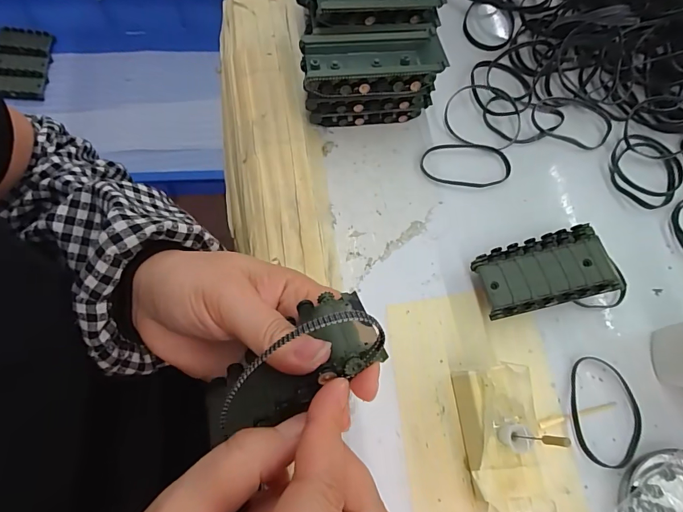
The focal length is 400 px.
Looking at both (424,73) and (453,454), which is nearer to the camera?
(453,454)

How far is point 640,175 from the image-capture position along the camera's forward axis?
13.25 inches

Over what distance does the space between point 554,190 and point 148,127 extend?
61.2 cm

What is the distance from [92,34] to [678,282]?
898 mm

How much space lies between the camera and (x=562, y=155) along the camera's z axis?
0.341m

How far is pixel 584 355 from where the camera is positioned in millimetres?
284

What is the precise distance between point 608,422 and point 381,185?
23.1 centimetres

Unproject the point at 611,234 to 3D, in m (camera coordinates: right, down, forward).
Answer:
(0.216, -0.017, 0.322)

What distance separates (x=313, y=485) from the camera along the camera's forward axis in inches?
4.99

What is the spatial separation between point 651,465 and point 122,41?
2.998ft

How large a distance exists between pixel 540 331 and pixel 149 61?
74.0cm

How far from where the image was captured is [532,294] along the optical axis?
0.883ft

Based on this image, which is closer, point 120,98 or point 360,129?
point 360,129

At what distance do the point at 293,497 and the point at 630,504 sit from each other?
0.803 ft

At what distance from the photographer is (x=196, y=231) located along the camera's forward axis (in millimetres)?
228

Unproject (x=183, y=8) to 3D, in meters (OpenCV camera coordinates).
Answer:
(-0.267, -0.418, 0.690)

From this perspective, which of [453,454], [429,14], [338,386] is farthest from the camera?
[429,14]

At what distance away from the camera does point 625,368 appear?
0.928 feet

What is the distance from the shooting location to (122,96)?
0.686m

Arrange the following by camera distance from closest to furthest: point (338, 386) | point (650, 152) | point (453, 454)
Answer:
point (338, 386) → point (453, 454) → point (650, 152)

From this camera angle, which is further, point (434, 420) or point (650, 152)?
point (650, 152)

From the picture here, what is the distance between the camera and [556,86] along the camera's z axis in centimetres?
36.6

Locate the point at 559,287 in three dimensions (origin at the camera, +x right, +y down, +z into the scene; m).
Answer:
(0.147, 0.022, 0.270)
